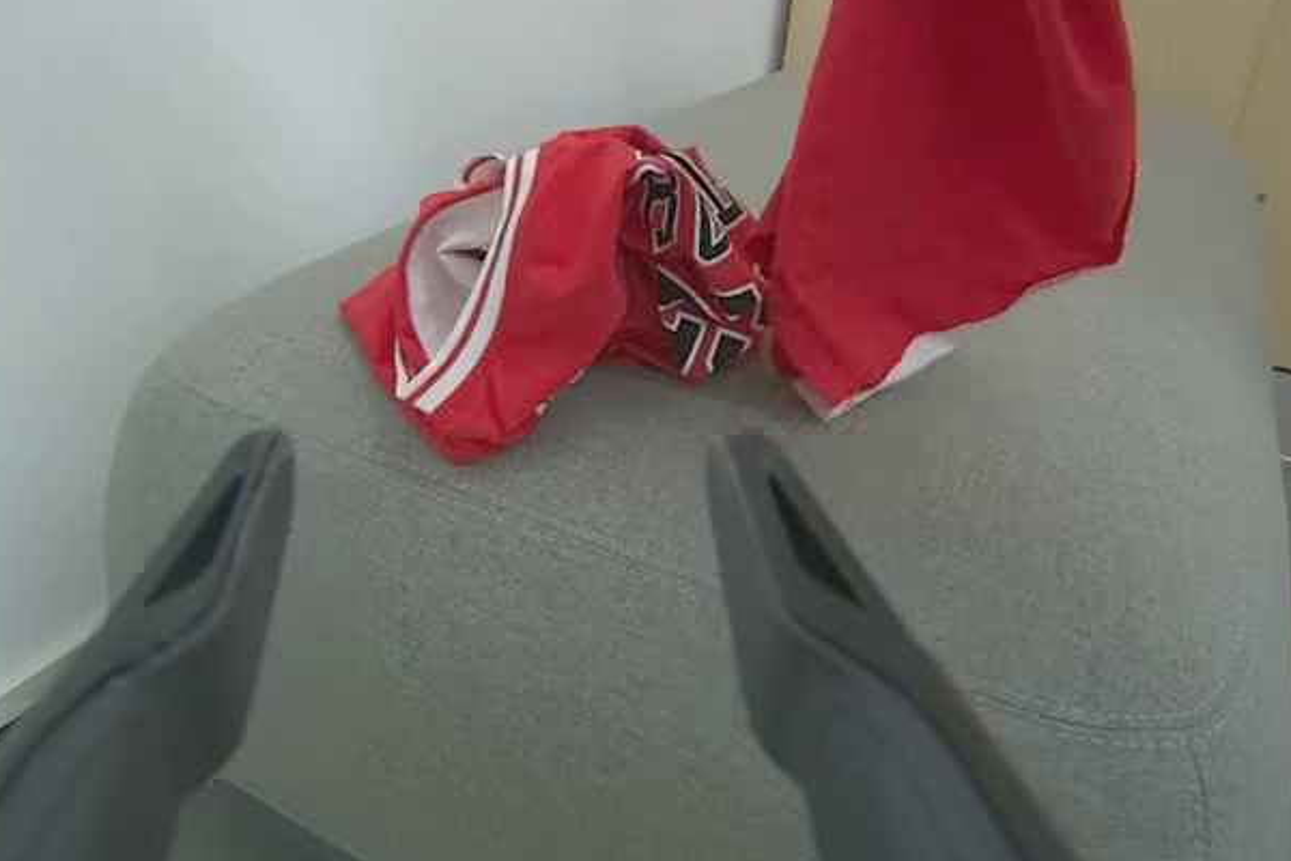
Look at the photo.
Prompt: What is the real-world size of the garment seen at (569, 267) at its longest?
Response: Roughly 18.4 cm at its longest.

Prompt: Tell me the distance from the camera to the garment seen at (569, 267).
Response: Roughly 42.2 cm from the viewpoint.

